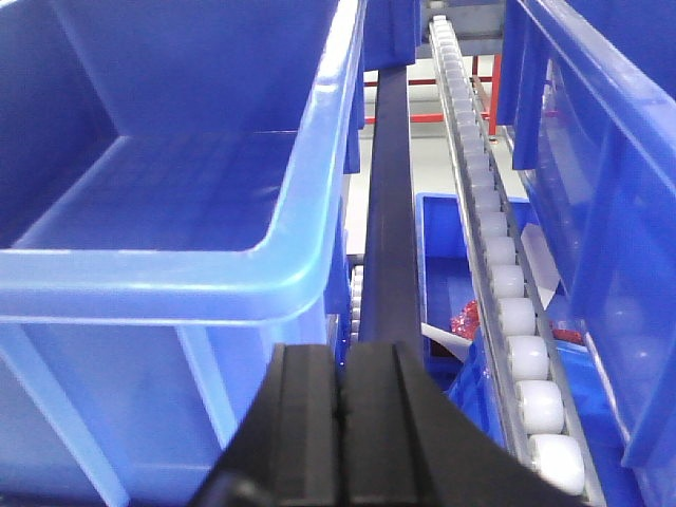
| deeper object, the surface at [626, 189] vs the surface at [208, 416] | The surface at [626, 189] |
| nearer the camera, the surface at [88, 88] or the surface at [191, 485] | The surface at [191, 485] |
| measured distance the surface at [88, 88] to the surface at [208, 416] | 52.2 cm |
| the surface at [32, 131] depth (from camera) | 51.7 cm |
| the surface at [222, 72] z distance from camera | 58.1 cm |
